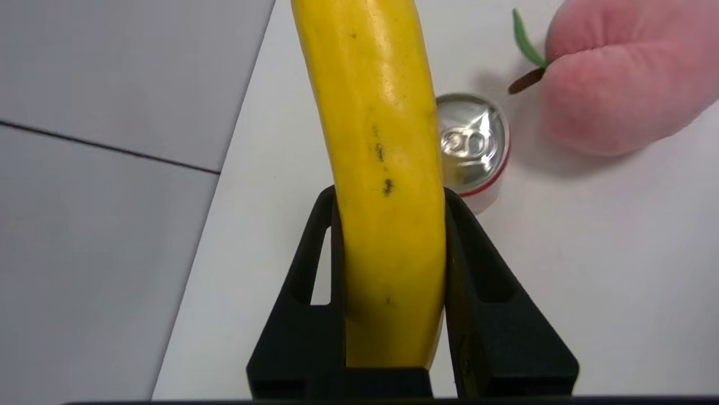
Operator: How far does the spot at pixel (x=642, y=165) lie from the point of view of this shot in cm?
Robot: From the viewpoint of this photo, the spot at pixel (x=642, y=165) is 28.6 centimetres away.
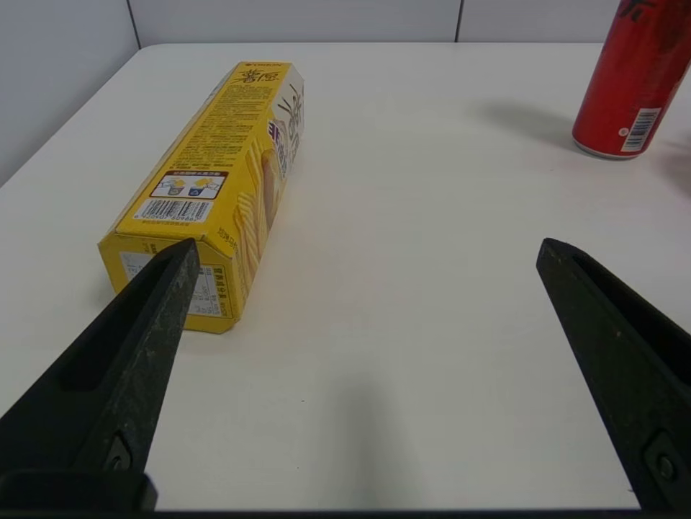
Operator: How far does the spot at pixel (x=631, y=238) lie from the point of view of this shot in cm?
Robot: From the viewpoint of this photo, the spot at pixel (x=631, y=238) is 29.2 centimetres away.
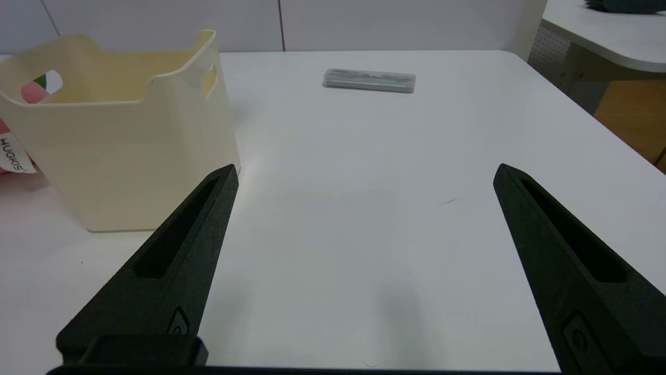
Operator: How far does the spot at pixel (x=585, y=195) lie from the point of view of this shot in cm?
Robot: From the viewpoint of this photo, the spot at pixel (x=585, y=195) is 29.0 centimetres away.
